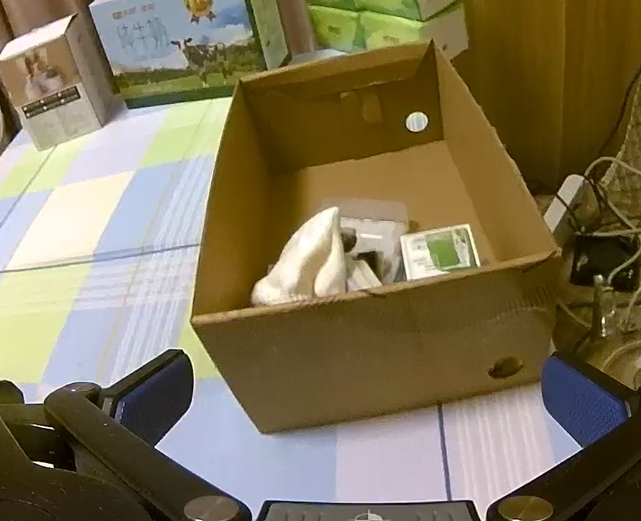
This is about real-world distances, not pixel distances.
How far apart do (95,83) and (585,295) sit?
86.8cm

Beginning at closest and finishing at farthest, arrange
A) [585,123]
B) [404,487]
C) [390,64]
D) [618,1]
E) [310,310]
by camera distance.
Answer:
[310,310] < [404,487] < [390,64] < [618,1] < [585,123]

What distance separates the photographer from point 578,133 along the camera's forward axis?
968 mm

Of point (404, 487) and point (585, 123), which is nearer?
point (404, 487)

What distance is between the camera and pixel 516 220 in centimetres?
35.2

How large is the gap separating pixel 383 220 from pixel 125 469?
0.43 m

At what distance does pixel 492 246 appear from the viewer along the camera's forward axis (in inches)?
17.92

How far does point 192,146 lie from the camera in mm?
718

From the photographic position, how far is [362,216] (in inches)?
19.79

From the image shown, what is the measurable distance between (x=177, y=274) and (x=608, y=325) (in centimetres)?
51.3

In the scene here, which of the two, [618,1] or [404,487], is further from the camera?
[618,1]

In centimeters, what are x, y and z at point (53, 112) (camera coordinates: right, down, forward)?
(-44.8, -23.7, 78.9)

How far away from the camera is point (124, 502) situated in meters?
0.06

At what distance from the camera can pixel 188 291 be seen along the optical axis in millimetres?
516

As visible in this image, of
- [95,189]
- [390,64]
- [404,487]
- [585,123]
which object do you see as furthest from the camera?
[585,123]

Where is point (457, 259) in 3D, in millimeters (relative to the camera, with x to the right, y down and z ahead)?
(101, 0, 390)

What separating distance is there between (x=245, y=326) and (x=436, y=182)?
0.32 m

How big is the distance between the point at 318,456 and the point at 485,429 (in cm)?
11.7

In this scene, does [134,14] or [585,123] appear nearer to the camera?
[134,14]

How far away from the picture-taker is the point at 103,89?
2.767 ft

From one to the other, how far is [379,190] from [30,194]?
540mm

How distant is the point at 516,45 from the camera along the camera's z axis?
84.0 centimetres

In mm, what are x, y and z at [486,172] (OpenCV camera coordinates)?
(133, -70, 412)
